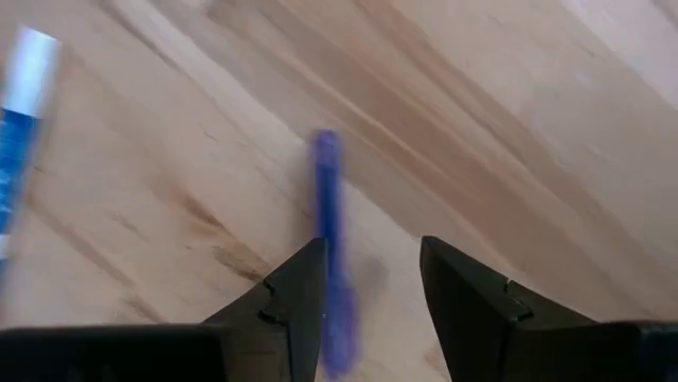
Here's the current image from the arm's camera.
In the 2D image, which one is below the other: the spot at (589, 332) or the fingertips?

The spot at (589, 332).

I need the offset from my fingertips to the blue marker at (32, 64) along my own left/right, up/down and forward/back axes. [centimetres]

14 centimetres left / 6 centimetres up / 5 centimetres forward.

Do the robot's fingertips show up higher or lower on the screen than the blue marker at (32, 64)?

Lower.

